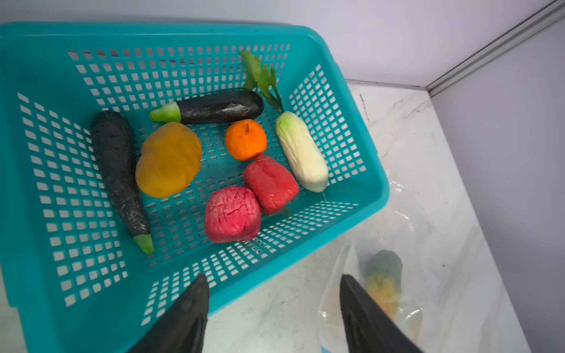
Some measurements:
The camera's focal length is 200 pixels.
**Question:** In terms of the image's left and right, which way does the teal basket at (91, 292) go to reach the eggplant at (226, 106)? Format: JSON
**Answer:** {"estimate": "right"}

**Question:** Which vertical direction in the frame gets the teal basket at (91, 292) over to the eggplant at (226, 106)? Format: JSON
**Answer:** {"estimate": "up"}

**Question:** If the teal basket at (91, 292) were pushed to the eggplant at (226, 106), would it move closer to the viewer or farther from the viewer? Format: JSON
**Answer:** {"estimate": "farther"}

